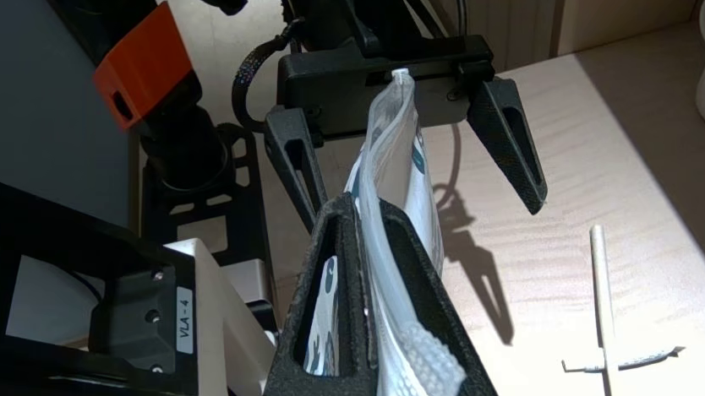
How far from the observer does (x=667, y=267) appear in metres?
0.41

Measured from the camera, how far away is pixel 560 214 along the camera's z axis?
1.477 feet

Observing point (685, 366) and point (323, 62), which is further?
point (685, 366)

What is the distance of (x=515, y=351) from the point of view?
1.289 feet

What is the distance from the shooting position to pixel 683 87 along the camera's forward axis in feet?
1.65

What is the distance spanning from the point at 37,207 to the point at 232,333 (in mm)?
170

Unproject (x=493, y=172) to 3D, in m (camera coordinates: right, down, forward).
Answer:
(0.120, -0.022, 0.486)

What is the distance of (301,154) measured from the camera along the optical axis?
0.897 ft

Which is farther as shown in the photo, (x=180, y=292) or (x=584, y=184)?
(x=584, y=184)

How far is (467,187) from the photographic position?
485 mm

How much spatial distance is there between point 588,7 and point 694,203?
19.7cm

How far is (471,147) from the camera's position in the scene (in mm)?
508

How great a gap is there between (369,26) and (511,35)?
335 mm

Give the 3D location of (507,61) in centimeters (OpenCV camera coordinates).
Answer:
(15.9, -14.3, 59.2)

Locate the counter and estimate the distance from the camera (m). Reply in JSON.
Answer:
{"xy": [702, 306], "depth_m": 0.388}

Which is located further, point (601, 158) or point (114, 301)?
point (601, 158)

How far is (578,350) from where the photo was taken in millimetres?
384

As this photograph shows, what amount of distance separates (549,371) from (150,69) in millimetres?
434
